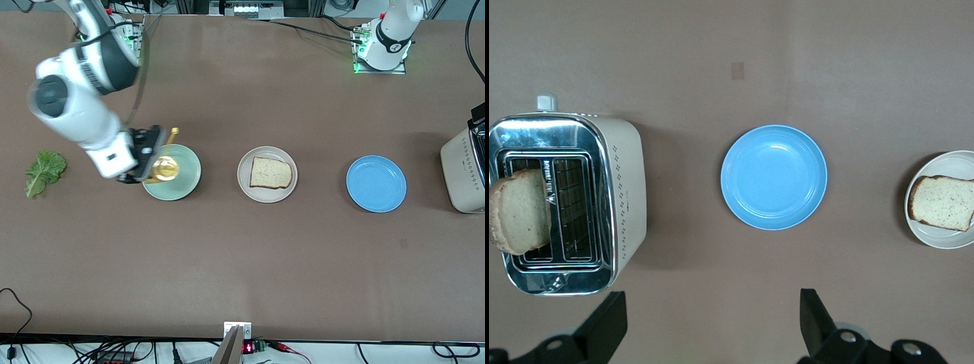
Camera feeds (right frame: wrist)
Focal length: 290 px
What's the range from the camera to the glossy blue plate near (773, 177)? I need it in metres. 0.561 m
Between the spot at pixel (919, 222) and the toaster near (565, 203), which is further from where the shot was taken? The spot at pixel (919, 222)
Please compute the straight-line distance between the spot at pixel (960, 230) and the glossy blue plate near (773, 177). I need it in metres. 0.392 m
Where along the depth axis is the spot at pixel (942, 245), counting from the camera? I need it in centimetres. 58.2 cm
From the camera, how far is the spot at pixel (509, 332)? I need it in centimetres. 61.1 cm
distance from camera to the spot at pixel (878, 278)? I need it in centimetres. 61.7 cm
